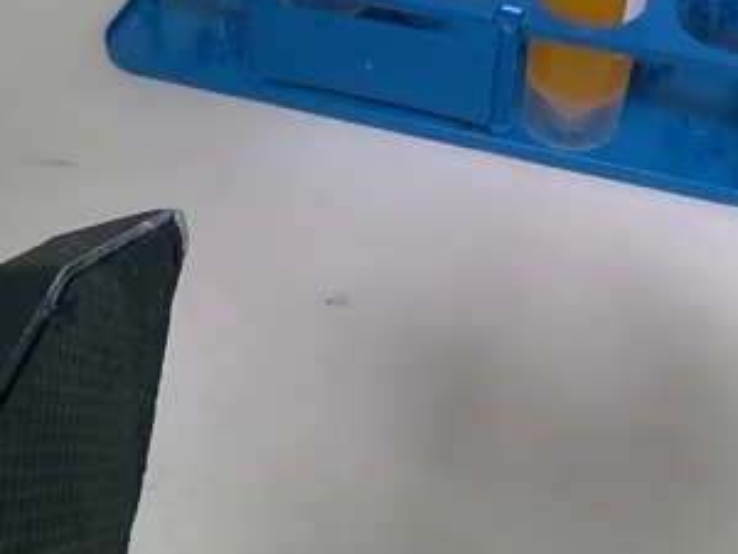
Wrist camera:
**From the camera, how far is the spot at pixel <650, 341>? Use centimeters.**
21.7

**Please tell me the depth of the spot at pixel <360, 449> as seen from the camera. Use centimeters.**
20.0

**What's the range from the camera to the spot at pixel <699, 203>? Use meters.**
0.245

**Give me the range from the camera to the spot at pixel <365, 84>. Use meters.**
0.260

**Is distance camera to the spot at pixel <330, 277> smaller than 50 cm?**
Yes.

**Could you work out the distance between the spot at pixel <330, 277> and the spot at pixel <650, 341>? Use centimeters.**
7.5

